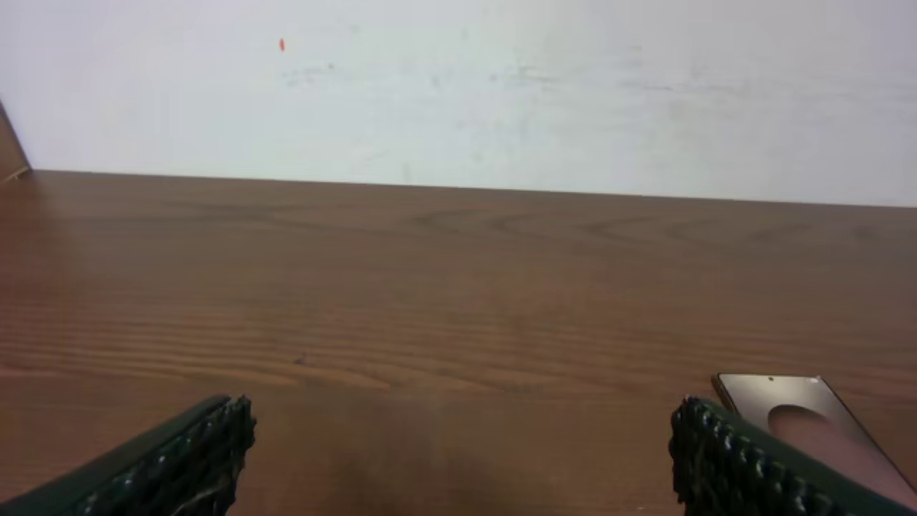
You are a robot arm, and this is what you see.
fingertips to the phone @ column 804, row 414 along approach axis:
0.17 m
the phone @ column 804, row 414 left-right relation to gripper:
Right
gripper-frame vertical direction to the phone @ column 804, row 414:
Down
